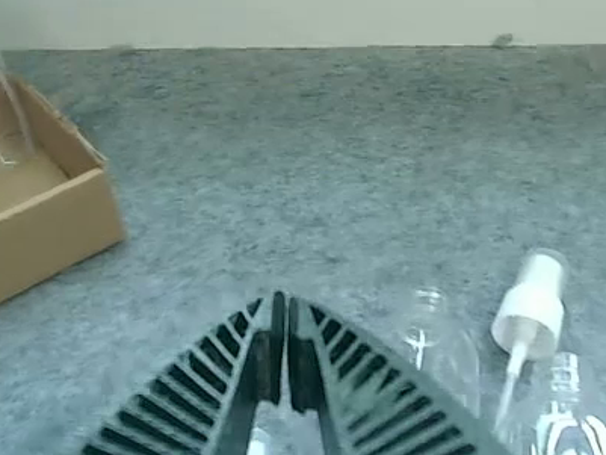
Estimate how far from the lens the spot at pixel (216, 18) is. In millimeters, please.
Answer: around 469 mm
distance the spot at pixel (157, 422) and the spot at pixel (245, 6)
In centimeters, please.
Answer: around 40.5 cm
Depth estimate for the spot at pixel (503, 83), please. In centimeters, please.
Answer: around 39.2 cm
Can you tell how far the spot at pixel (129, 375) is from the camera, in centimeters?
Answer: around 26.6 cm
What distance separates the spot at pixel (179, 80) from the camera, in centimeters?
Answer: around 44.8 cm
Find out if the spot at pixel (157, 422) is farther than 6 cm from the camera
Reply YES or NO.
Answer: YES
